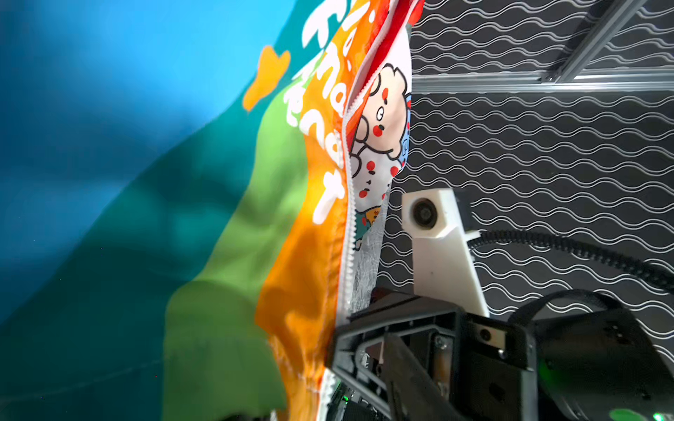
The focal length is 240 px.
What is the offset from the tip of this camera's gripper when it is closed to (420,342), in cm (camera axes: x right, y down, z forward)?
(5.4, 3.0, 4.6)

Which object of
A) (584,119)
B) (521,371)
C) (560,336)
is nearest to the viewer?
(521,371)

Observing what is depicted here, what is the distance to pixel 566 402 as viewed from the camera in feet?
0.49

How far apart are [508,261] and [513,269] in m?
0.02

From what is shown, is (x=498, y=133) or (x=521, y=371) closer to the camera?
(x=521, y=371)

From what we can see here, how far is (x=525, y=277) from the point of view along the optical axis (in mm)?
580

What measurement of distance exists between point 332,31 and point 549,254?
72.7cm

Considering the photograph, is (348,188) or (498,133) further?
(498,133)

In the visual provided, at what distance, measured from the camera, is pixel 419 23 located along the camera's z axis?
0.58m

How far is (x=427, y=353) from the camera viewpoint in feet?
0.45

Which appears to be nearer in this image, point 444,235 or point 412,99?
point 444,235

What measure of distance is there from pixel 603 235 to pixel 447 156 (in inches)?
14.98

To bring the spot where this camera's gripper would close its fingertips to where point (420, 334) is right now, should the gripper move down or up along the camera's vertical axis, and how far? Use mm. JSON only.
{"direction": "down", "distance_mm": 26}

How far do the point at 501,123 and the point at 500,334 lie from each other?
711 millimetres

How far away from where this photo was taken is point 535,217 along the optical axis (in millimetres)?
596

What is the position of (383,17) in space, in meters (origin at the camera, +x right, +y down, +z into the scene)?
(0.042, -0.138, 0.193)

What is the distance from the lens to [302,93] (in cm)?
11.1

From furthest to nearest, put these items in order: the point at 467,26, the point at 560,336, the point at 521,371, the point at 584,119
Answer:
the point at 584,119 > the point at 467,26 > the point at 560,336 > the point at 521,371

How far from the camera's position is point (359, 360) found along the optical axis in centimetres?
11.6

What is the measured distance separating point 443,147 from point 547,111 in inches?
10.56

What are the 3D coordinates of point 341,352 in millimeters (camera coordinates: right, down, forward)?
(3, 45, 74)

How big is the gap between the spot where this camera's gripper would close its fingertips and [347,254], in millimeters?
40

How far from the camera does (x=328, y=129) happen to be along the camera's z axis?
0.14m

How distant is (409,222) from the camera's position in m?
0.18

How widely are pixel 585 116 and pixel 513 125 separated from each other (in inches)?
6.04

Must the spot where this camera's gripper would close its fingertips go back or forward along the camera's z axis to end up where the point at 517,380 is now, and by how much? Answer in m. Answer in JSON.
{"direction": "forward", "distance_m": 0.029}

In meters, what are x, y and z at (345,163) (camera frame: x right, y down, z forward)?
(0.009, -0.022, 0.158)
